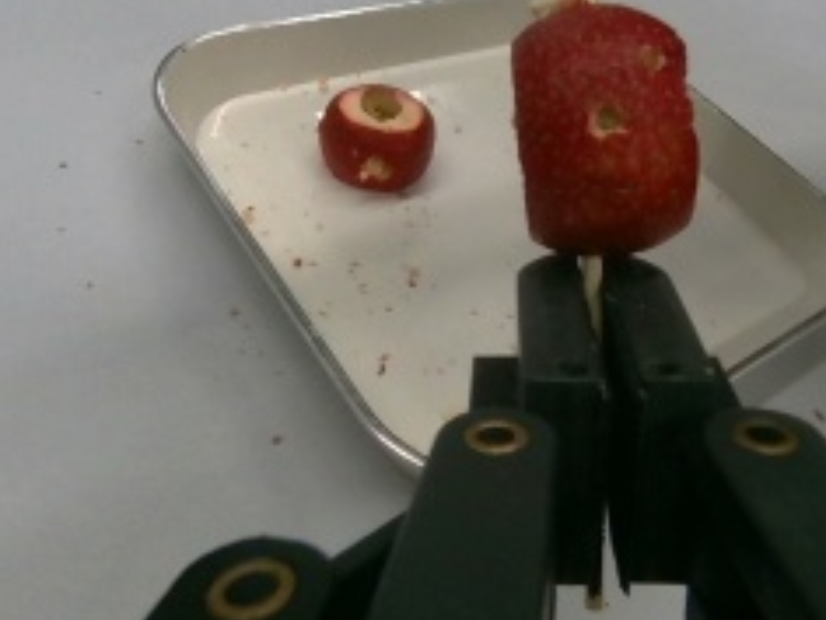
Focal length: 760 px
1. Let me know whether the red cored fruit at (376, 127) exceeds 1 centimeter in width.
Yes.
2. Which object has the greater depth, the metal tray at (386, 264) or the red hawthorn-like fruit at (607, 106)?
Looks like the metal tray.
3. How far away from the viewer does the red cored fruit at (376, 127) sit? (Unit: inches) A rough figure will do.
7 inches or so.
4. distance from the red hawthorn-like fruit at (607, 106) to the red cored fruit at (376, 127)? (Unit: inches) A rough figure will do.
About 5 inches apart.
